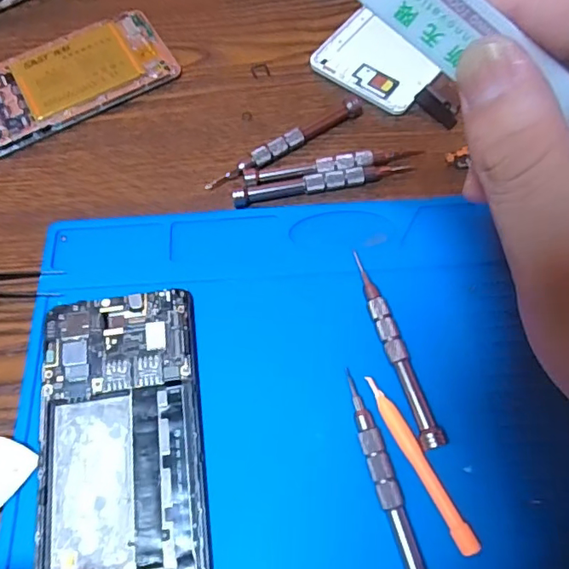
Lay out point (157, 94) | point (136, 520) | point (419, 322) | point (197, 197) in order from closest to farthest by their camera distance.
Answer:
point (136, 520) < point (419, 322) < point (197, 197) < point (157, 94)

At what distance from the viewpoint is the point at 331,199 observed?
29.6 centimetres

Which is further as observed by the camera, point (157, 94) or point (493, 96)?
point (157, 94)

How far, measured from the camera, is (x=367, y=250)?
0.907ft

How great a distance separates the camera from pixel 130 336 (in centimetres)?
25.2

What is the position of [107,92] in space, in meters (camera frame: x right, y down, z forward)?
(-0.110, -0.119, 0.322)

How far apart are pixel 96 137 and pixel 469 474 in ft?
0.911

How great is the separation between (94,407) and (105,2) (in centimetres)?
29.1

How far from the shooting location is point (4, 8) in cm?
36.5

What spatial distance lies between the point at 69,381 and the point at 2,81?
20.9 cm

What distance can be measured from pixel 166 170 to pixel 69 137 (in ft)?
0.223

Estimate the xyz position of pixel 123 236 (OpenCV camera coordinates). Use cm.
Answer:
(-8.9, -2.7, 28.6)

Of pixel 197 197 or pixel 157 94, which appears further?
pixel 157 94

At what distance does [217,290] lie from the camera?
0.272 metres

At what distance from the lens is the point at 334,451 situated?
0.240m

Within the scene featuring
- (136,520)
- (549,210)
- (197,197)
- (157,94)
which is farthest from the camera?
(157,94)

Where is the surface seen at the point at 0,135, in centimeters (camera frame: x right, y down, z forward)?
(-17.2, -9.0, 31.4)

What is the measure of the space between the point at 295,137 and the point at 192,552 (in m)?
0.220

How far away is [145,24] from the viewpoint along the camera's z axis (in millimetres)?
352

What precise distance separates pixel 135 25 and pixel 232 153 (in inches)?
4.94

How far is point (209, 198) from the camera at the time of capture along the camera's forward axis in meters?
0.296

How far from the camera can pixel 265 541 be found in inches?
8.84
